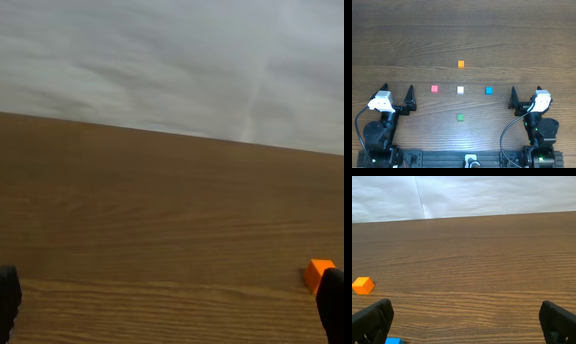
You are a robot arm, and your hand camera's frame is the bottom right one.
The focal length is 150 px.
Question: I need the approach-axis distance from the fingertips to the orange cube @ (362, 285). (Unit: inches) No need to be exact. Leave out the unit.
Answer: 7

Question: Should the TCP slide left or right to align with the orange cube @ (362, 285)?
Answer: left

